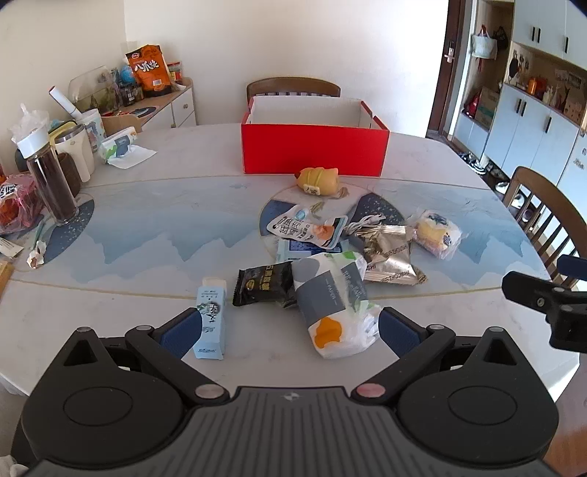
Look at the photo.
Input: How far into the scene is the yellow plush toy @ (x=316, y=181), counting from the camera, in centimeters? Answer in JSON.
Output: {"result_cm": 46.3}
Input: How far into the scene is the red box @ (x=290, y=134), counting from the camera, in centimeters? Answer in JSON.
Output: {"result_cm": 47.2}
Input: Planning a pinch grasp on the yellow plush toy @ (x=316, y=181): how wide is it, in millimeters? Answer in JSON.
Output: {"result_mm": 49}
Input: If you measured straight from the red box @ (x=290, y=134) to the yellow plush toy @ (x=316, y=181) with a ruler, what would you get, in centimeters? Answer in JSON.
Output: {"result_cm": 10.2}
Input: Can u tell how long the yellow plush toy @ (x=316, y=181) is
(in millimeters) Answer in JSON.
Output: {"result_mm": 75}
